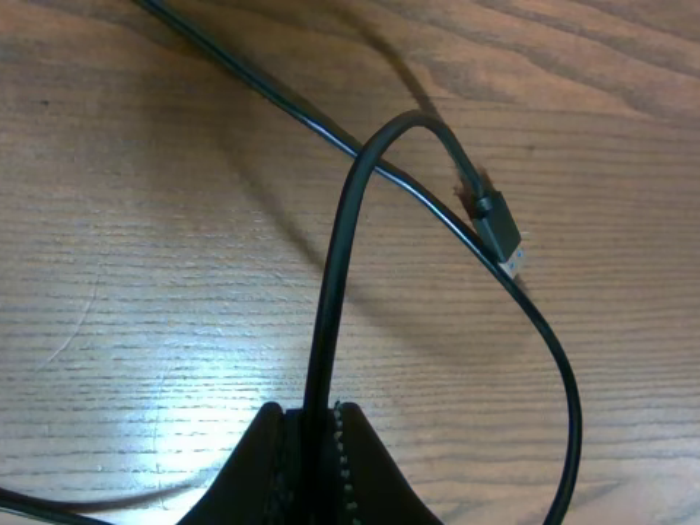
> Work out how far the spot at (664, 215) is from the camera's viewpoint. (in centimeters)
~23.2 cm
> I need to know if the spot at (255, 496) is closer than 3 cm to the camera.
no
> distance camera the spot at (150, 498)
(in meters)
~0.179 m
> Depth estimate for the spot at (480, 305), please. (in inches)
~8.3 in
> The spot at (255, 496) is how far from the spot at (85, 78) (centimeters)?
~14.8 cm
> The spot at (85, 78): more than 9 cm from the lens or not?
yes
